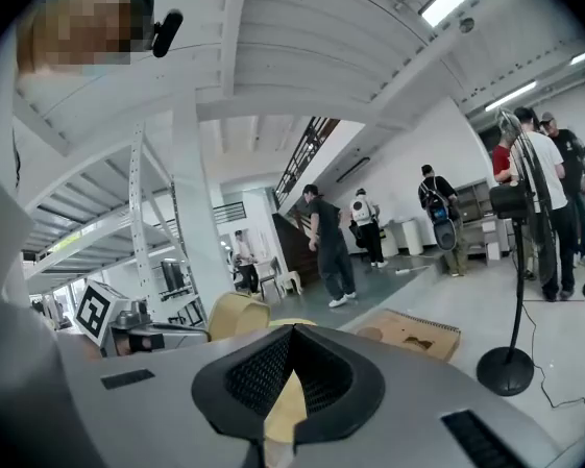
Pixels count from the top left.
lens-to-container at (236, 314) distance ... 0.6 ft
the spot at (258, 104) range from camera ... 4.5 ft
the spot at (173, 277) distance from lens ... 7.1 ft
